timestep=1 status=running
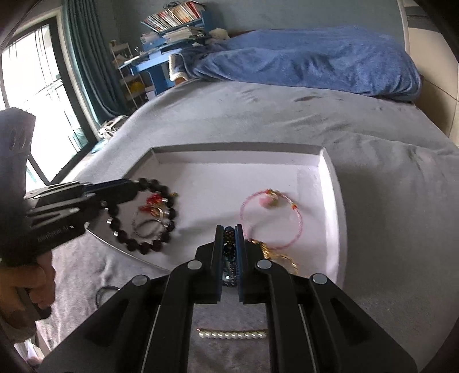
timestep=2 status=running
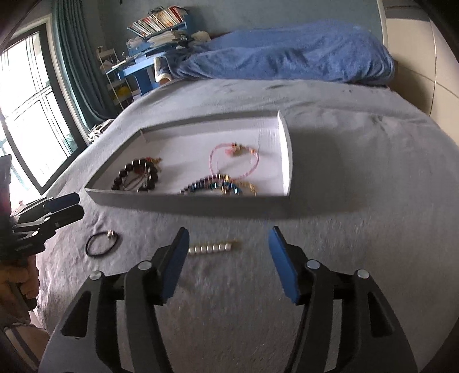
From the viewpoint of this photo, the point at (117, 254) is sixteen centimetres away.
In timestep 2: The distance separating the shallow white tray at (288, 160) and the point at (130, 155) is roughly thirty centimetres.
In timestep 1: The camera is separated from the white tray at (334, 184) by seventeen centimetres.
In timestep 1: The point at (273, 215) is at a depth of nineteen centimetres.
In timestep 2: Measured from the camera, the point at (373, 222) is thirteen centimetres away.
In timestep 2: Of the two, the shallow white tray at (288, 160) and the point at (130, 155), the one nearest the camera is the shallow white tray at (288, 160).
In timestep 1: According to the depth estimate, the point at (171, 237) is twenty centimetres from the camera.
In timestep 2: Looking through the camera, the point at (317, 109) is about thirty-five centimetres away.
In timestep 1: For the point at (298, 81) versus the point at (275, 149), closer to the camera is the point at (275, 149).
